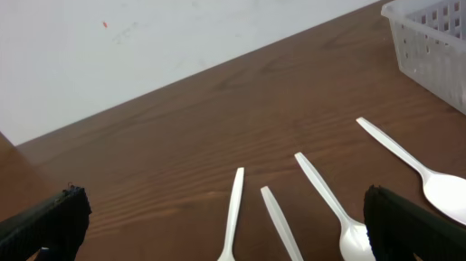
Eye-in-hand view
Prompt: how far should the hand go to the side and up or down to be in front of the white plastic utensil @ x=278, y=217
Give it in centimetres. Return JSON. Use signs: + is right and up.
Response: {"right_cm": 5.2, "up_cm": -14.8}

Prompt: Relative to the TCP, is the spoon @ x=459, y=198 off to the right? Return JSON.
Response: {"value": true}

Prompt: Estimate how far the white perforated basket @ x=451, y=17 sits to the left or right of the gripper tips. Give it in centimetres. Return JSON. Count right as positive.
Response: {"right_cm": 27.6}

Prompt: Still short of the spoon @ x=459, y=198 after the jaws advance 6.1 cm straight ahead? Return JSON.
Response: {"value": true}

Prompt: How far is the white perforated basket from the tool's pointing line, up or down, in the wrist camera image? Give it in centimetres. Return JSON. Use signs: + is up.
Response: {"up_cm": 0.6}

